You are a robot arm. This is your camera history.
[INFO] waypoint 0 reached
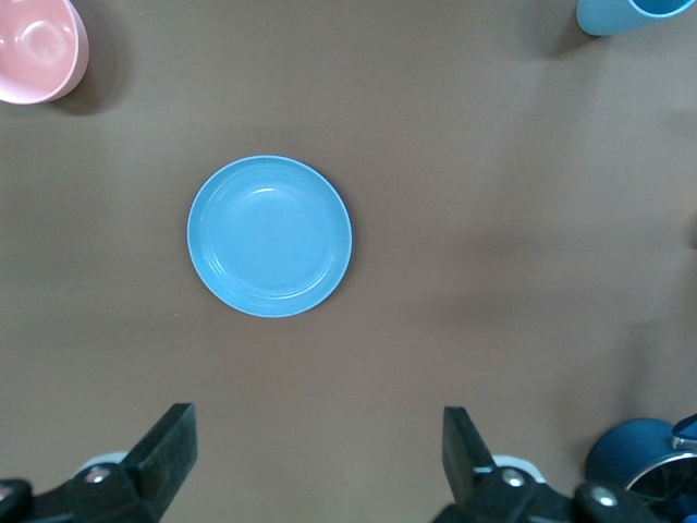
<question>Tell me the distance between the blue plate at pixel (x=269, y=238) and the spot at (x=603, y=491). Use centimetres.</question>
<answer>The vector from the blue plate at pixel (x=269, y=238) to the spot at (x=603, y=491) has a length of 46.6 centimetres.</answer>
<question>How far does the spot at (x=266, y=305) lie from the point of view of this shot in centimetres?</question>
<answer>In this image, the depth of the spot at (x=266, y=305) is roughly 53.8 centimetres.</answer>
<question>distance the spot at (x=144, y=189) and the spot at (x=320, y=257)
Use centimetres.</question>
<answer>The distance of the spot at (x=144, y=189) from the spot at (x=320, y=257) is about 23.3 centimetres.</answer>
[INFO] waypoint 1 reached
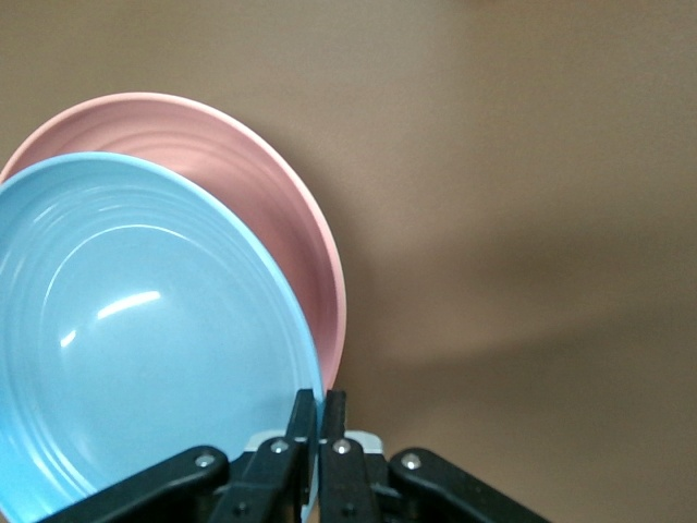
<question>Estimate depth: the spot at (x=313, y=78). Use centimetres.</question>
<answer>The range from the camera to the spot at (x=313, y=78) is 21.9 centimetres.</answer>
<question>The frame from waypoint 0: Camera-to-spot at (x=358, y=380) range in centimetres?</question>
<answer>In camera coordinates, the spot at (x=358, y=380) has a depth of 57.9 centimetres.</answer>
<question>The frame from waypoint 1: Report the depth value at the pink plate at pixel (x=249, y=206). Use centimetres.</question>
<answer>The distance from the camera to the pink plate at pixel (x=249, y=206) is 21.9 centimetres.</answer>
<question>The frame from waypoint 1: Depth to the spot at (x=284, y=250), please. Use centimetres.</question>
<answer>The range from the camera to the spot at (x=284, y=250) is 21.7 centimetres.</answer>
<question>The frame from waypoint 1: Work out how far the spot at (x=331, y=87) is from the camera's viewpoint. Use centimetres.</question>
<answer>The spot at (x=331, y=87) sits 21.7 centimetres from the camera.</answer>
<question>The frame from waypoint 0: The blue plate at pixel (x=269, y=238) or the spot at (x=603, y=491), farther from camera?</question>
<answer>Of the blue plate at pixel (x=269, y=238) and the spot at (x=603, y=491), the more distant from the viewpoint is the blue plate at pixel (x=269, y=238).</answer>
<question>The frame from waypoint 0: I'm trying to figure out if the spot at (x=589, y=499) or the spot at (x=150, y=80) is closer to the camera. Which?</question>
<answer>Between the spot at (x=589, y=499) and the spot at (x=150, y=80), the lens is nearest to the spot at (x=589, y=499).</answer>
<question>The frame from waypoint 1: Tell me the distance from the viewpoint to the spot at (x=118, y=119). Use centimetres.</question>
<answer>The depth of the spot at (x=118, y=119) is 20.5 centimetres.</answer>
